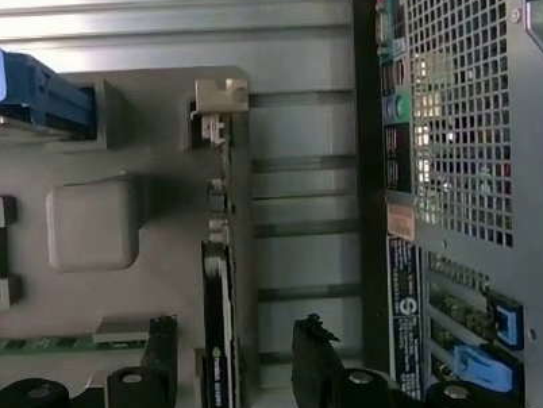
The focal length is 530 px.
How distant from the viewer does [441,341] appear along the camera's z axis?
0.303m

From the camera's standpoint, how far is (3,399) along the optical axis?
91mm

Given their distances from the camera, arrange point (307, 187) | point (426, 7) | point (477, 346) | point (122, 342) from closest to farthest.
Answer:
point (477, 346) < point (426, 7) < point (122, 342) < point (307, 187)

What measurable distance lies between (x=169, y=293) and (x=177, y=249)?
0.028 m

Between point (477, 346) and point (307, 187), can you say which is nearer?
point (477, 346)

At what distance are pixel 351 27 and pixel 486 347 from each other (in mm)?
186

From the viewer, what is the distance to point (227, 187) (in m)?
0.244

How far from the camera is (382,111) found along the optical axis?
30.8cm

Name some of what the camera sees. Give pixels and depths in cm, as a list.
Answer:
- gpu [218,361]: 24.8 cm
- tray [95,224]: 17.3 cm

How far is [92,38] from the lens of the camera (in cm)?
30.5

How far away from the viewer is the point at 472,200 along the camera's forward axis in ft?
0.724

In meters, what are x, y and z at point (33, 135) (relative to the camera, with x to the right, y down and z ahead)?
(-0.104, -0.030, 0.222)

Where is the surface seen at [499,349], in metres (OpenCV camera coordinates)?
(0.083, 0.053, 0.207)

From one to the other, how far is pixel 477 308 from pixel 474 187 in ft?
0.172

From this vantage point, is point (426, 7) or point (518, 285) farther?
point (426, 7)

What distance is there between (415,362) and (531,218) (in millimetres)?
171

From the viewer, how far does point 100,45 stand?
0.306 m

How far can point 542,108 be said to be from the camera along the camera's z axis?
17.1 cm
